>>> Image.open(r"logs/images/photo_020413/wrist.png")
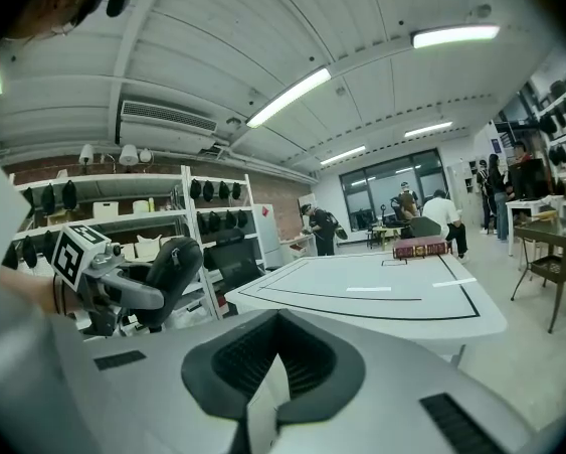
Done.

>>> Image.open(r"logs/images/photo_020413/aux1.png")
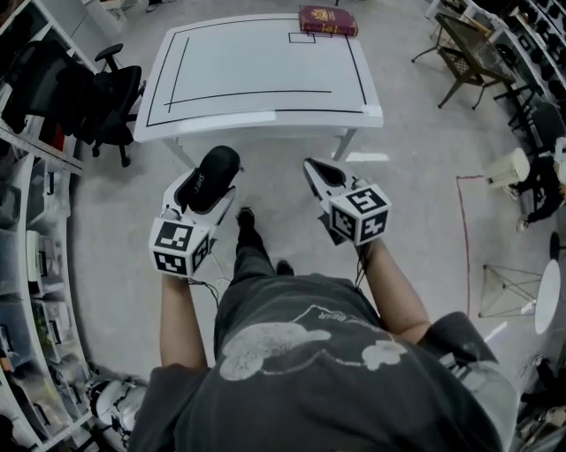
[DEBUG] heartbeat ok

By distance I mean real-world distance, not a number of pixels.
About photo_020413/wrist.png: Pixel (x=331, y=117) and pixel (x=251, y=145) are 5.9 feet apart.
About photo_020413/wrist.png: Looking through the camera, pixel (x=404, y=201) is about 7.1 feet away.
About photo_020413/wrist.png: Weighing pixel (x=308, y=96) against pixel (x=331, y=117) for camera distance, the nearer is pixel (x=308, y=96).
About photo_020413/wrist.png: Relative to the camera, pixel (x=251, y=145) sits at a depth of 10.2 feet.
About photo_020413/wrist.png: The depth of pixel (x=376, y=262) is 1.9 feet.
